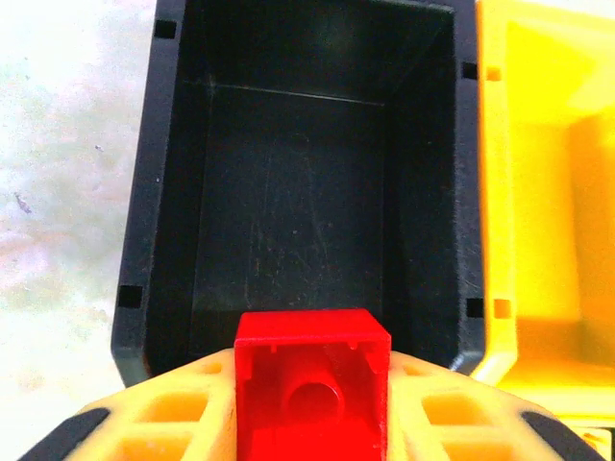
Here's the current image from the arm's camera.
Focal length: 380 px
Q: In this picture, how far from the camera is the point at (201, 42)? Tell me briefly.
A: Roughly 16 cm from the viewpoint.
Q: In this picture, how far from the camera is the point at (361, 226)? Tell me briefly.
A: Roughly 21 cm from the viewpoint.
Q: In this picture, how far from the camera is the point at (476, 296)? Tell me briefly.
A: Roughly 13 cm from the viewpoint.
Q: In this picture, how far from the camera is the point at (471, 206)? Tell me briefly.
A: Roughly 14 cm from the viewpoint.
Q: In this picture, how far from the camera is the point at (408, 219)? Tell me briefly.
A: Roughly 17 cm from the viewpoint.
Q: In this picture, how far from the camera is the point at (303, 320)? Tell me briefly.
A: Roughly 8 cm from the viewpoint.
Q: The point at (303, 320) from the point at (361, 226), distance? Tell me briefly.
A: Roughly 13 cm.
